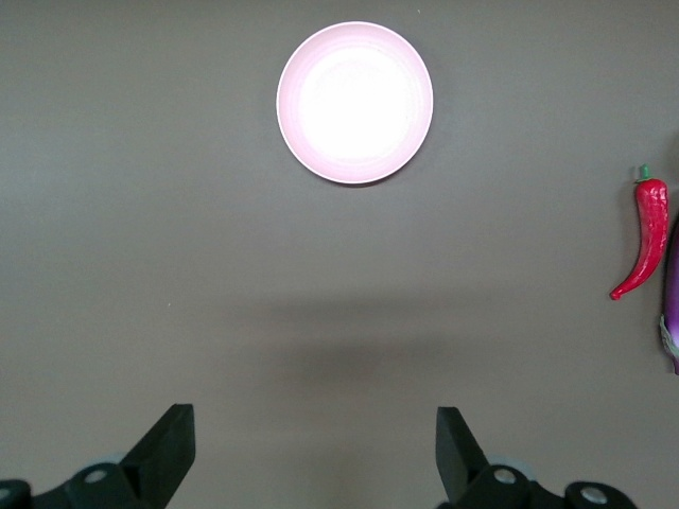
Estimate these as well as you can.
- Depth-wise, which is further back, point x=435, y=64 or point x=40, y=435?
A. point x=40, y=435
B. point x=435, y=64
- A.
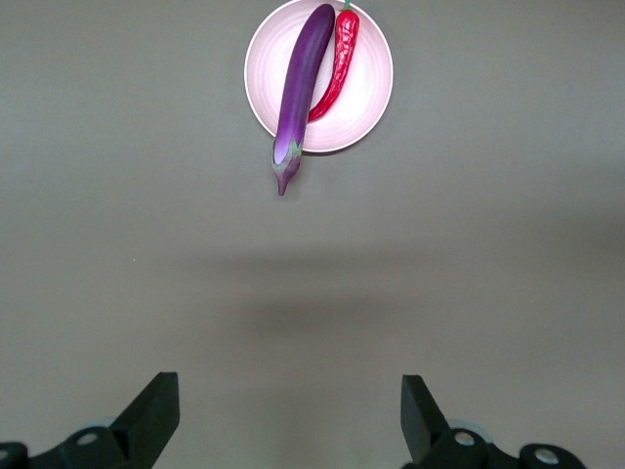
- Depth-wise, which is further back, point x=87, y=217 or point x=22, y=446?
A. point x=87, y=217
B. point x=22, y=446
- A.
